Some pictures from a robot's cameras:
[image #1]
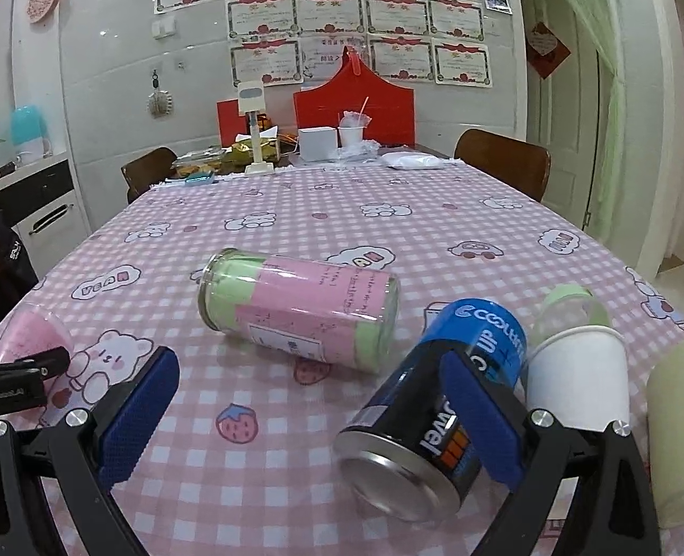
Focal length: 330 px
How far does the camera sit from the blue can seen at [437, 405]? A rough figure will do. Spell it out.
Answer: One hundred nineteen millimetres
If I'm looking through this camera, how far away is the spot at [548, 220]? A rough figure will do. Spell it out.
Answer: Four hundred fifty-two millimetres
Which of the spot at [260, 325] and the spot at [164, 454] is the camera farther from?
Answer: The spot at [260, 325]
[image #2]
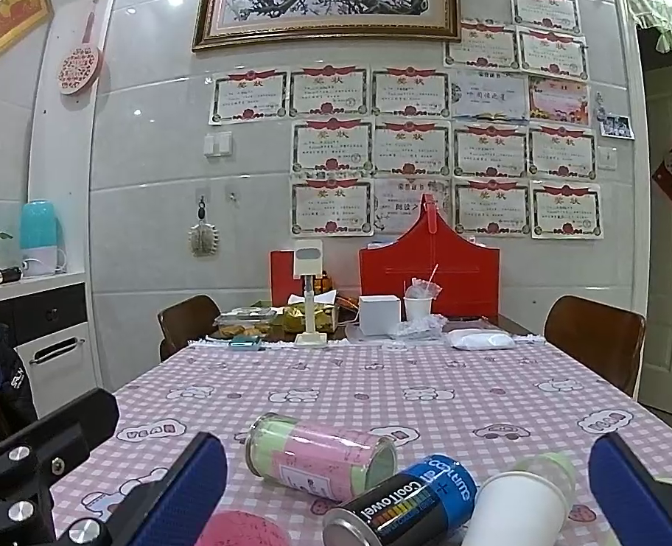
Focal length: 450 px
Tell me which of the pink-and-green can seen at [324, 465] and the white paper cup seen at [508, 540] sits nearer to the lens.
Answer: The white paper cup
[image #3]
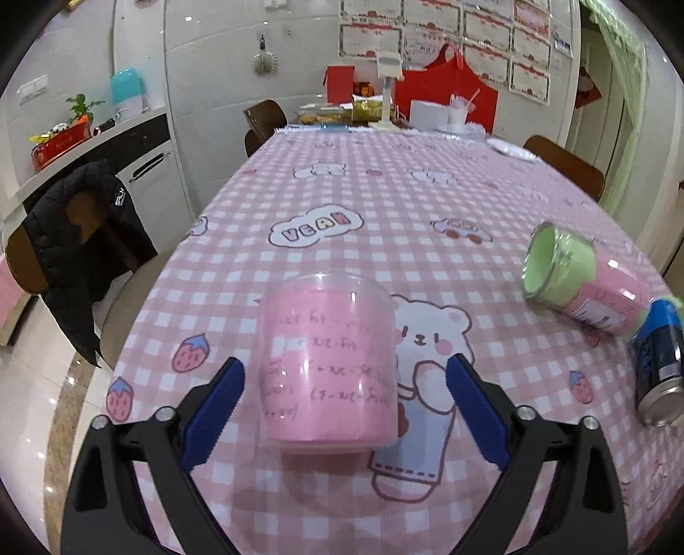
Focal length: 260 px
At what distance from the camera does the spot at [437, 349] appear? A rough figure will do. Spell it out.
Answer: One hundred fifty-seven millimetres
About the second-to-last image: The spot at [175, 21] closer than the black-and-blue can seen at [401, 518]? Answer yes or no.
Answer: No
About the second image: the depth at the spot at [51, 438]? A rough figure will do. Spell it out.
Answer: One hundred thirteen millimetres
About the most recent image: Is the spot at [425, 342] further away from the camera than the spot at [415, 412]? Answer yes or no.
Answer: Yes
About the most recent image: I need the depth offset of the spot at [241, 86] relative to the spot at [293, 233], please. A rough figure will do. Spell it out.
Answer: Six hundred fifteen millimetres
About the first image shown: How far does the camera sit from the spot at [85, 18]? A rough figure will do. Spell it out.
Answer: Seven hundred twenty-seven millimetres
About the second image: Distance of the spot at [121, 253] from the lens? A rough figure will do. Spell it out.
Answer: One thousand five hundred ninety-four millimetres
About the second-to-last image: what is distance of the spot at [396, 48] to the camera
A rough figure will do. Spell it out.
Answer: One thousand four hundred fifty-five millimetres
